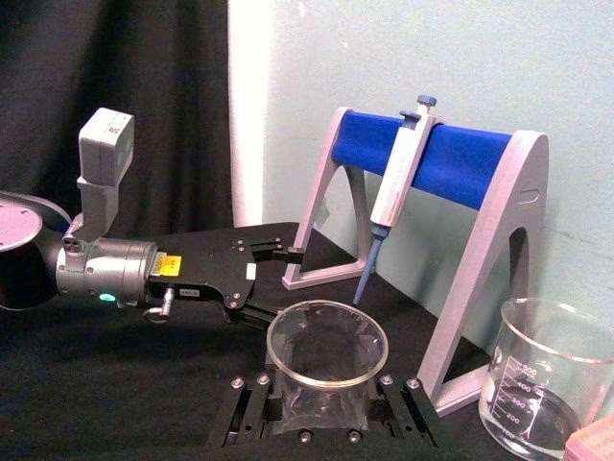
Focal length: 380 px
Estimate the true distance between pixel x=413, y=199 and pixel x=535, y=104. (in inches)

about 8.3in

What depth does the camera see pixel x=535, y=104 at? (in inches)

about 15.0in

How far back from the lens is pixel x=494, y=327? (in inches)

about 17.9in

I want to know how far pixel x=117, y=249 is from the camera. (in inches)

about 13.3in

